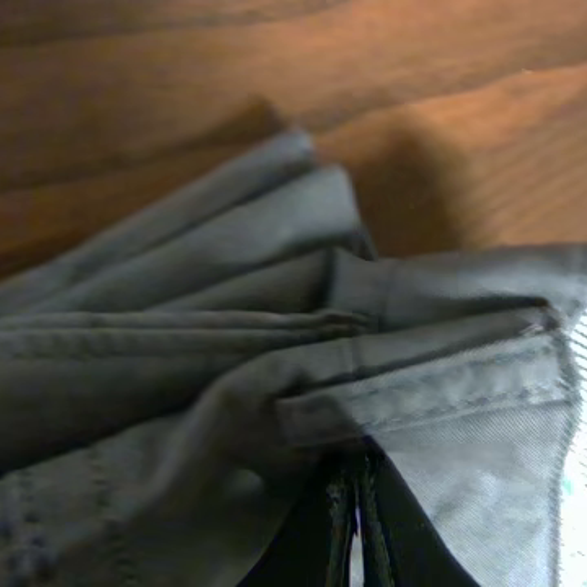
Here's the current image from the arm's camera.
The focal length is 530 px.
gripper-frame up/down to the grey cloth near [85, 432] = Up 9 millimetres
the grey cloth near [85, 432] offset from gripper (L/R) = Left 47 millimetres
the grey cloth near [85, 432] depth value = 94 millimetres
